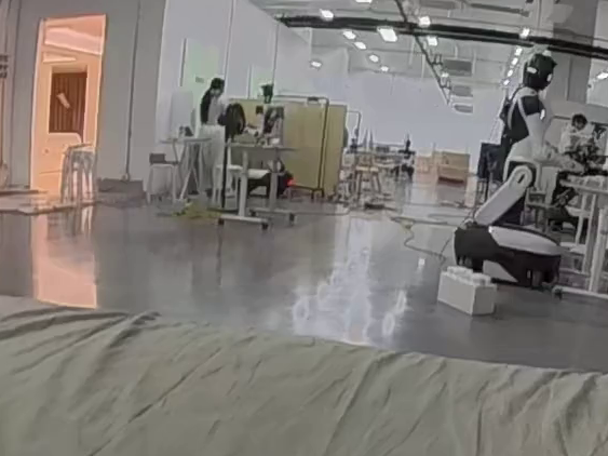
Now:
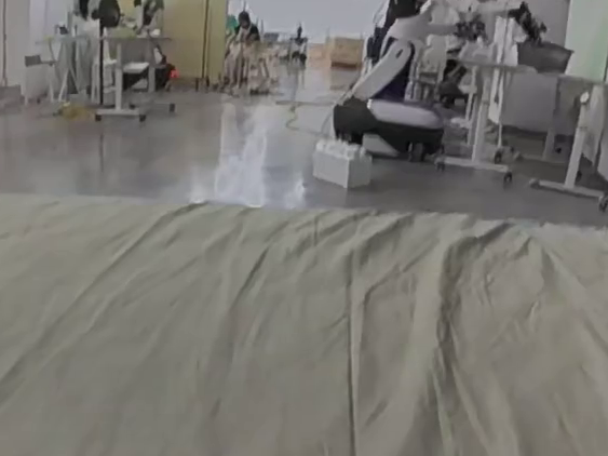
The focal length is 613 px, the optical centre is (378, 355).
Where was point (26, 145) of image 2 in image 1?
[146, 241]
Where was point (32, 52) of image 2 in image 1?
[157, 150]
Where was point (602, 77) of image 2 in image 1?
out of view
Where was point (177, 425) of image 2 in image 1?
out of view
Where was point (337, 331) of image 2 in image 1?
out of view
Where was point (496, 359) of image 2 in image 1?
out of view
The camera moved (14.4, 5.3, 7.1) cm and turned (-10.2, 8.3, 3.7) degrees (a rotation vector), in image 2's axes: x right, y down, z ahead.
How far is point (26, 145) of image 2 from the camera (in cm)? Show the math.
Match in image 1: (146, 241)
Lens distortion: too large to triangulate
Depth ≈ 386.3 cm
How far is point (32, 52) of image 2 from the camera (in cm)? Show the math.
Match in image 1: (157, 150)
Lens distortion: too large to triangulate
Depth ≈ 543.9 cm
